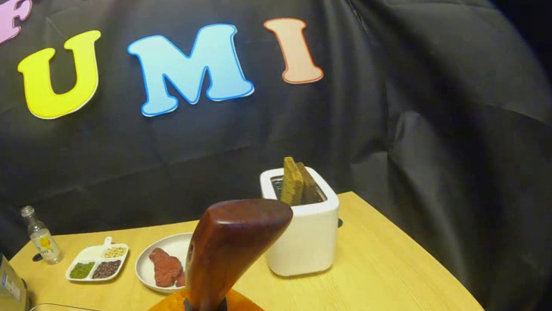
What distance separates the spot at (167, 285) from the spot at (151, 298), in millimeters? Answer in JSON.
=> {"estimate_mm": 44}
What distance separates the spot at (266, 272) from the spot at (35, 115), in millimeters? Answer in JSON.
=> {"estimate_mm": 886}
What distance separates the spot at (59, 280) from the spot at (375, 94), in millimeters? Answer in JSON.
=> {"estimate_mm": 1174}
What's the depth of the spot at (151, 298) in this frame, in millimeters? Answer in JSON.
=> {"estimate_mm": 336}
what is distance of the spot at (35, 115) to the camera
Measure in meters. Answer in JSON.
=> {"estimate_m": 0.502}
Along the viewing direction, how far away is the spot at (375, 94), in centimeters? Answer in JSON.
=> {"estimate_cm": 82.9}
